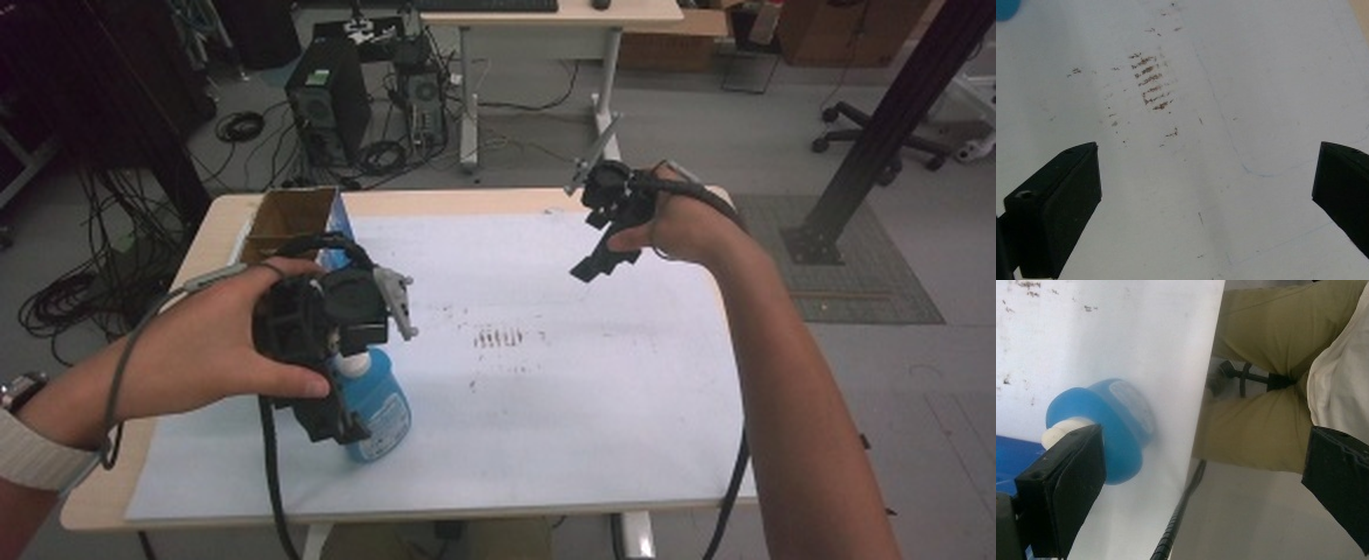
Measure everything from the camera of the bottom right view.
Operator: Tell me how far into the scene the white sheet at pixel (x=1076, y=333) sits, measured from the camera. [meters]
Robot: 0.321m
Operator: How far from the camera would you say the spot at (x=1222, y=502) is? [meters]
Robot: 1.028m
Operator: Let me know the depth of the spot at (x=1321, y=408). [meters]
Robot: 0.450m
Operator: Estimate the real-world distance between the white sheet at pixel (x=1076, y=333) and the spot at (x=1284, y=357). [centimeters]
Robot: 37.1cm
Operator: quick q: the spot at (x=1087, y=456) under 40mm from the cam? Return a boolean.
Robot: False
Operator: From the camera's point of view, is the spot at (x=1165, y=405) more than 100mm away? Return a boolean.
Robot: True
